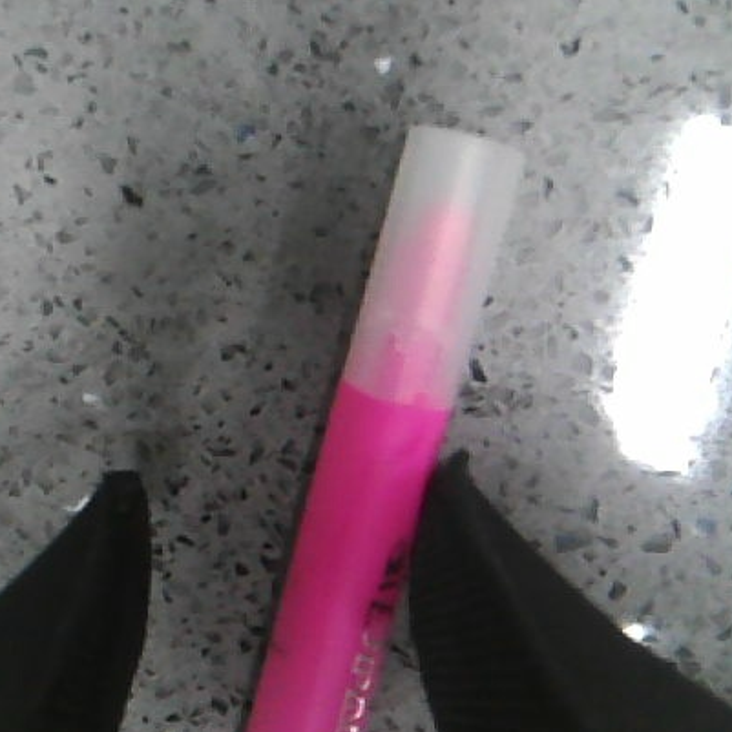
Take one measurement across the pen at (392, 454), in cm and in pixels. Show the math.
True span ≈ 1.5 cm
Opposite edges: (325, 436), (433, 466)
Span in pixels = √((433 − 325)² + (466 − 436)²) = 112 px
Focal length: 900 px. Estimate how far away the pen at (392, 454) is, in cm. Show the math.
Depth = focal length × true span / span in pixels = 900 × 1.5 / 112 = 12.1 cm
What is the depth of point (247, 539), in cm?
13.3
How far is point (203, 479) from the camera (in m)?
0.134
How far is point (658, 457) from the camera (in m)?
0.122
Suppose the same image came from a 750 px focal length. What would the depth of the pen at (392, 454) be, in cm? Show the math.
Depth = focal length × true span / span in pixels = 750 × 1.5 / 112 = 10.0 cm
